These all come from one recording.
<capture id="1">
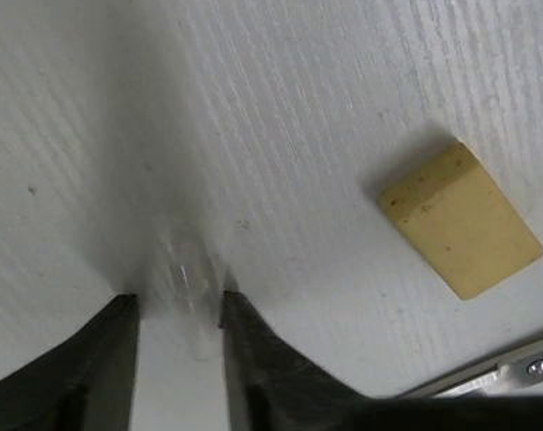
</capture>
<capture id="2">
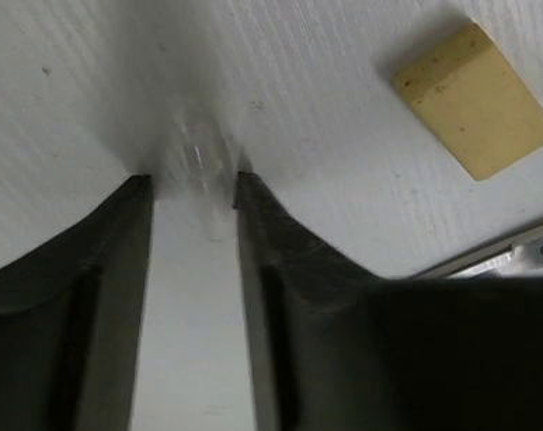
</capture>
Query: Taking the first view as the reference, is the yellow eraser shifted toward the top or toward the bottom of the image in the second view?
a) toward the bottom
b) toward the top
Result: b)
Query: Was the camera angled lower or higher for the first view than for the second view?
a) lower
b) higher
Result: b)
